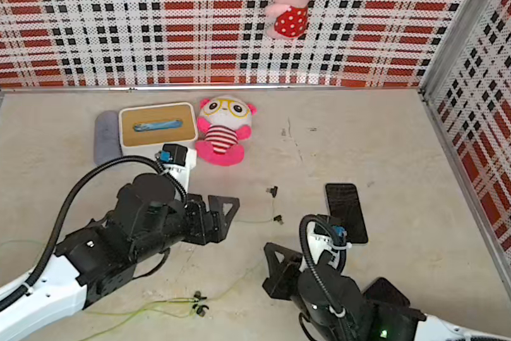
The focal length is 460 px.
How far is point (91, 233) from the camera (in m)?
0.592
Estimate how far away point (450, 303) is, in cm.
88.3
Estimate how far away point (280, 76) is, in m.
1.277
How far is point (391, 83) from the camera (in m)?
1.262
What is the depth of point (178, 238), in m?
0.656
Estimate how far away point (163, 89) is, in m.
1.306
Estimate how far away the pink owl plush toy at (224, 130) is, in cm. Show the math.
Actual size ≈ 12.3 cm
Opposite edges: (198, 128), (251, 132)
Size in pixels = √((251 - 198)² + (132 - 128)²) = 53 px
Depth = focal length × actual size / size in pixels = 460 × 12.3 / 53 = 106.8 cm
